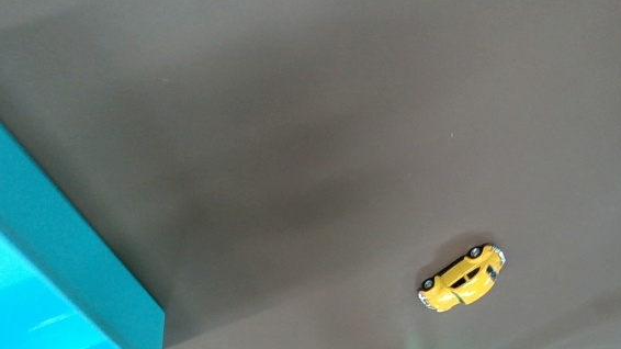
Grasp planning: width of the car seen at (461, 277) (centimetres)? Just the number. 5
what length is the car seen at (461, 277)
I need it in centimetres. Just the number. 11
For this photo, is the teal tray seen at (66, 293) or the car seen at (461, 277) closer to the camera? teal tray
The car seen at (461, 277) from the teal tray seen at (66, 293), distance (centimetres)? Just the number. 39
